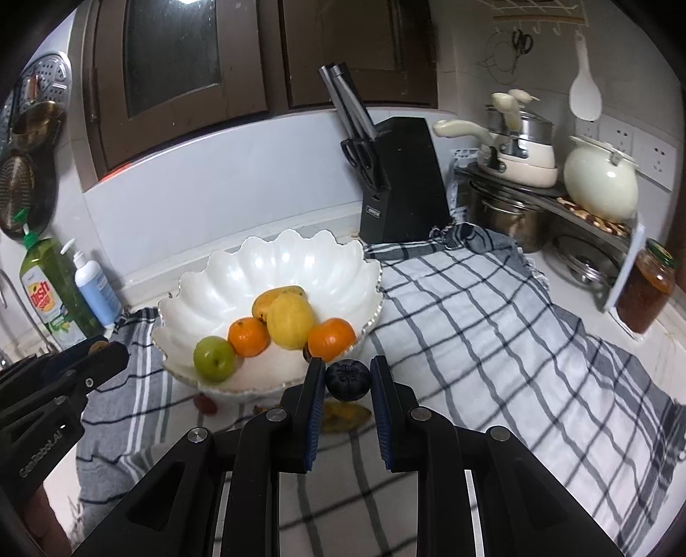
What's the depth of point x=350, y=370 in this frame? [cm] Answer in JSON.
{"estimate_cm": 11.4}
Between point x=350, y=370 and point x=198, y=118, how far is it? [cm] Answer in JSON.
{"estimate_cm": 46.7}
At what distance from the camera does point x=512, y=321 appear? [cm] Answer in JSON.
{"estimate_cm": 30.3}
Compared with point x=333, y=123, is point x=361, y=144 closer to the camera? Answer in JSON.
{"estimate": true}
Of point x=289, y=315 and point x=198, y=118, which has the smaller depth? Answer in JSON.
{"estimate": "point x=289, y=315"}
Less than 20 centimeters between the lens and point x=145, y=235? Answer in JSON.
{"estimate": false}
